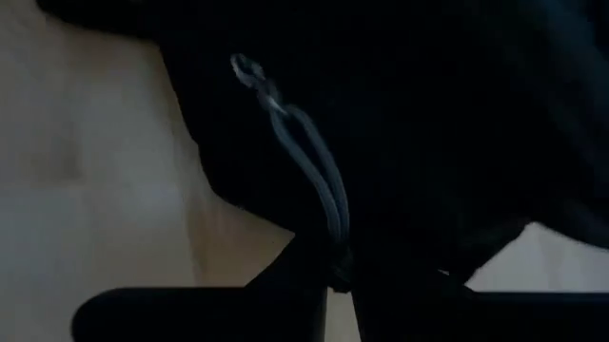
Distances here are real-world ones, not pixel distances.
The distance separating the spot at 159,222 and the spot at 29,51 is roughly ten centimetres.
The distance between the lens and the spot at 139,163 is sixteen centimetres.
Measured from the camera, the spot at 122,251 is fifteen centimetres away.
